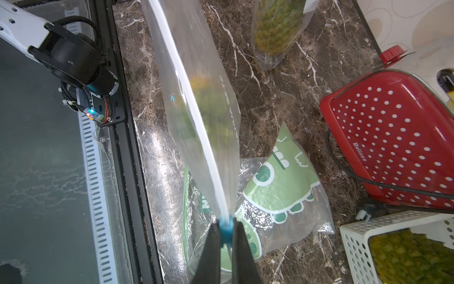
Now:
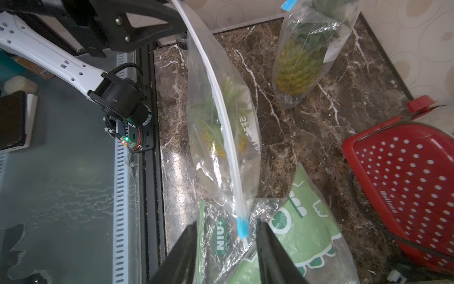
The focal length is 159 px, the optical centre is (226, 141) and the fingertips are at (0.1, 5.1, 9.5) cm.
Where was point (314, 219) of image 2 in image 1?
[296, 170]
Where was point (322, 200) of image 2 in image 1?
[303, 152]
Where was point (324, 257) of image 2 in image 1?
[303, 203]
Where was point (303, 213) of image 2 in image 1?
[285, 165]
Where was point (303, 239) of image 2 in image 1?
[285, 188]
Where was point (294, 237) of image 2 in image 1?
[277, 187]
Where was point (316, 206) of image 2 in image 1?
[298, 158]
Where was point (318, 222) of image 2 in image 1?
[299, 172]
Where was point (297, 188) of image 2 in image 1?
[280, 143]
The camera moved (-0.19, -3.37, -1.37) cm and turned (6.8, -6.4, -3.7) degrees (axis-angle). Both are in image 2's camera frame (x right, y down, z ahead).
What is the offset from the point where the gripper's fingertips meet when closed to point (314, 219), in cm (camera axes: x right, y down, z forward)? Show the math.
In image 1: (296, 170)
Lens distortion: small, but non-square pixels can throw off triangulation
Depth ≈ 27.7 cm
Right of the camera ≈ 15.4 cm
Down from the camera ≈ 12.8 cm
Offset = (right, down, depth) − fingertips = (15.4, 12.8, 27.7) − (0.1, 5.1, 9.5) = (15.3, 7.7, 18.2) cm
Between the fingers? no
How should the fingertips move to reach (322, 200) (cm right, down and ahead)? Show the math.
In image 1: (303, 152)
Lens distortion: small, but non-square pixels can throw off triangulation
Depth ≈ 28.8 cm
Right of the camera ≈ 17.4 cm
Down from the camera ≈ 10.0 cm
Offset = (right, down, depth) − fingertips = (17.4, 10.0, 28.8) − (0.1, 5.1, 9.5) = (17.3, 4.9, 19.3) cm
Between the fingers? no
